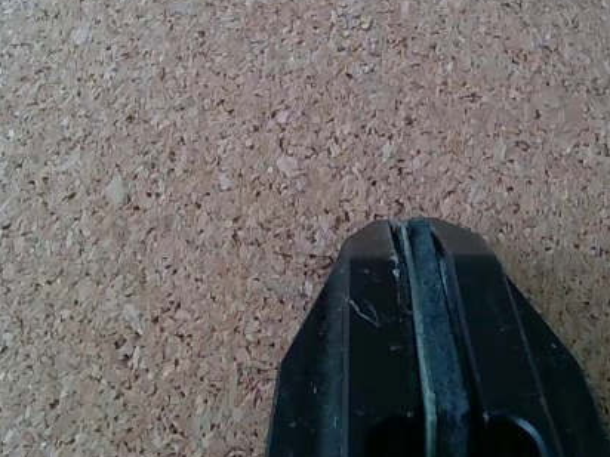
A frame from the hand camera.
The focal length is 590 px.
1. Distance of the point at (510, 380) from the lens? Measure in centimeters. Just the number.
6.1
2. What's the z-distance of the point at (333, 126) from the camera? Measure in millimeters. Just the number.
115
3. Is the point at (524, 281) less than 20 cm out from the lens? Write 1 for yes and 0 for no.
1
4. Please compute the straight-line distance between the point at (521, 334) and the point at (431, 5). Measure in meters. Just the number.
0.083
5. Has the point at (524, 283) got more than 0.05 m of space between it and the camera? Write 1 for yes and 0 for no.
1
